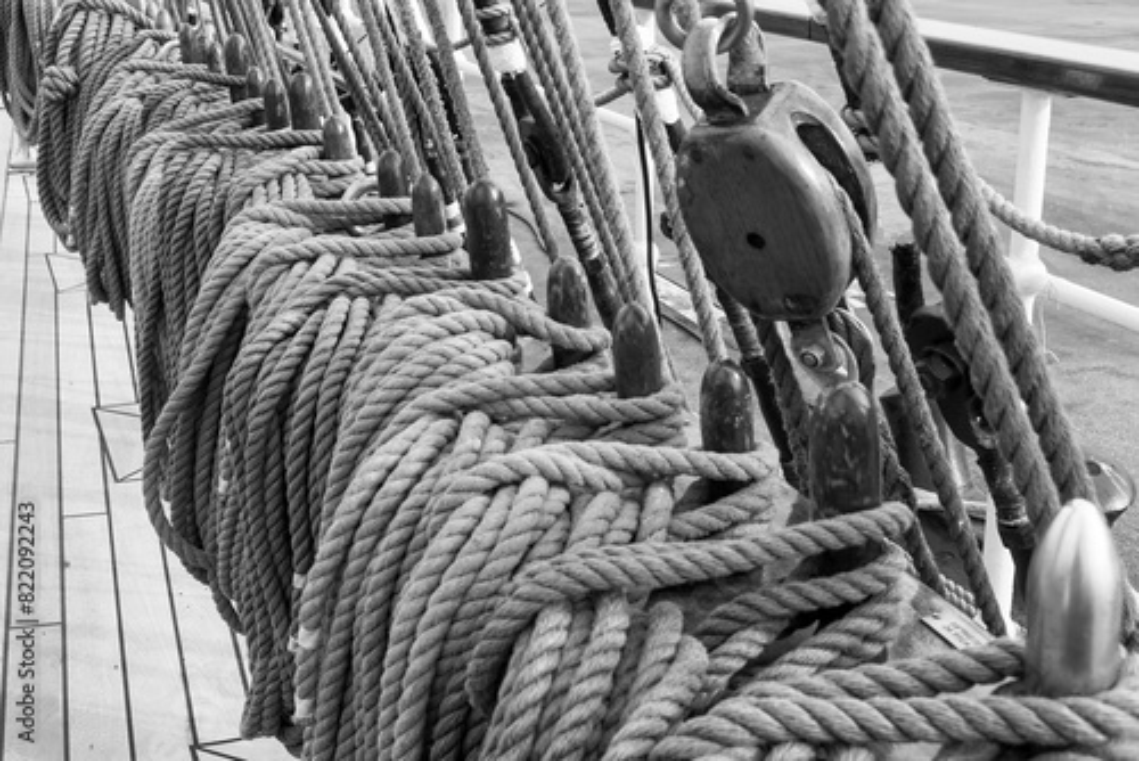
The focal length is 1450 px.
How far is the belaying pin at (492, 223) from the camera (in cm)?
121.3
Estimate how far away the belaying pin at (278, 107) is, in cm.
178.5
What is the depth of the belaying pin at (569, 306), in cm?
109.0
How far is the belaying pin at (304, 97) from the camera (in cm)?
176.6
